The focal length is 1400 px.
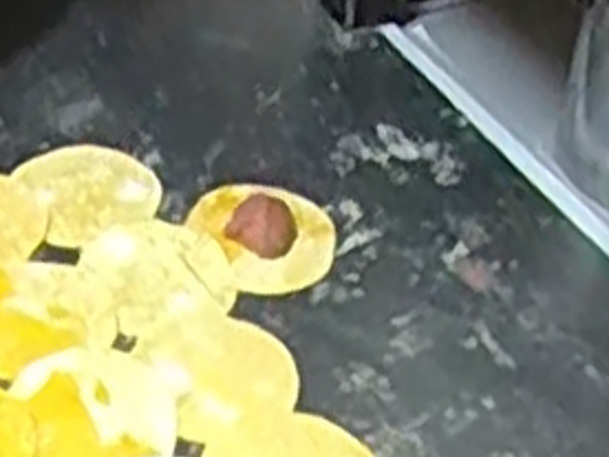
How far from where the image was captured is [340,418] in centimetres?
68.4

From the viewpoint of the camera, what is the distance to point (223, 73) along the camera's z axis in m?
0.862

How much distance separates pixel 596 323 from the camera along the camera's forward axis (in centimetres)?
74.9

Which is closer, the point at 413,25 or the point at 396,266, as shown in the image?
the point at 396,266

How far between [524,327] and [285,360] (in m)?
0.130

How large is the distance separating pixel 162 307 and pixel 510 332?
181 millimetres

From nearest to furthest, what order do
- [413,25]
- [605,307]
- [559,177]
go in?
[605,307] < [559,177] < [413,25]

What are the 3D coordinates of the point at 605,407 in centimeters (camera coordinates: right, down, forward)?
(14.7, 8.7, 70.6)

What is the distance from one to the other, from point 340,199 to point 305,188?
0.072 ft

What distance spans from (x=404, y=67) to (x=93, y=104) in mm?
208

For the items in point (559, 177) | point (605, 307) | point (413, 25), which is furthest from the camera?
point (413, 25)

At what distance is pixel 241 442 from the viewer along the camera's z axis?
661mm

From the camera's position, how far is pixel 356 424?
2.236 feet

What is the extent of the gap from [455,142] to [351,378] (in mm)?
209

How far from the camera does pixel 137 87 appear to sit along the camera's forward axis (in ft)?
2.755

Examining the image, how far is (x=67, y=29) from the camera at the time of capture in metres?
0.886

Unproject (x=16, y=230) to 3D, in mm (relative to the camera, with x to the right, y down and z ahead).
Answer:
(-155, 1, 747)

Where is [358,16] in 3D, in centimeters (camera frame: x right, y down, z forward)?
(3.6, -14.1, 92.9)

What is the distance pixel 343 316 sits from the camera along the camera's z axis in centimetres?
73.7

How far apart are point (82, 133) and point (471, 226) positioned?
23.2cm

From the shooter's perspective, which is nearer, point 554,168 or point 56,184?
point 56,184

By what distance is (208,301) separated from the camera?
0.729 metres

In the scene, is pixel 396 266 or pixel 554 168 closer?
pixel 396 266
